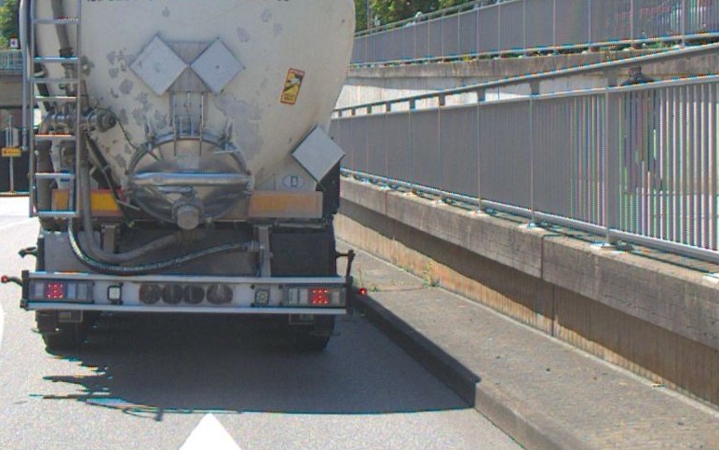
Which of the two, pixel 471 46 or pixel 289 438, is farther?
pixel 471 46

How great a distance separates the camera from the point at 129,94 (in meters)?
10.4

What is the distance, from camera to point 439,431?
359 inches

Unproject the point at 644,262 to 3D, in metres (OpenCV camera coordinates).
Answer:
(1.86, 0.23, 10.09)

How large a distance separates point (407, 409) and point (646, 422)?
6.18 feet

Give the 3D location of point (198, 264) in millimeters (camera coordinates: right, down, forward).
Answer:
(-1157, 273, 10815)

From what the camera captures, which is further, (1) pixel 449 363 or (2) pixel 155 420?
(1) pixel 449 363

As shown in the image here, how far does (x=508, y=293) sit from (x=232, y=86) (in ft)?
16.1

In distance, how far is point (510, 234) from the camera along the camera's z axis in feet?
45.8

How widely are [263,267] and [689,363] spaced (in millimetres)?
3143

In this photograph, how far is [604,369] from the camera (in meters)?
10.7

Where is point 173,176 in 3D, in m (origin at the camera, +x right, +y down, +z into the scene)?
(-1.25, -0.31, 10.06)

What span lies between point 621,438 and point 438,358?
12.8ft

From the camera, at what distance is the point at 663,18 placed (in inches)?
849

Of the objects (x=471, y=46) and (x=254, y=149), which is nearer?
(x=254, y=149)

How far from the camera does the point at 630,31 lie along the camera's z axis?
23.3 m

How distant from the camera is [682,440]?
310 inches

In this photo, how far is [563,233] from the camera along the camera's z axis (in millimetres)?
12680

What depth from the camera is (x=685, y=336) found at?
959cm

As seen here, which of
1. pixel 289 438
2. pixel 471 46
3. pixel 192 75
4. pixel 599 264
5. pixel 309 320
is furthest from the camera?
pixel 471 46

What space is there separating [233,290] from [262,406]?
2.92 ft

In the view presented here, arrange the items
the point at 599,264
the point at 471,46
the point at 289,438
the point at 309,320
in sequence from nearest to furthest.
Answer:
the point at 289,438, the point at 599,264, the point at 309,320, the point at 471,46

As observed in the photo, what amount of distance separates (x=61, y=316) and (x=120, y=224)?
4.80ft
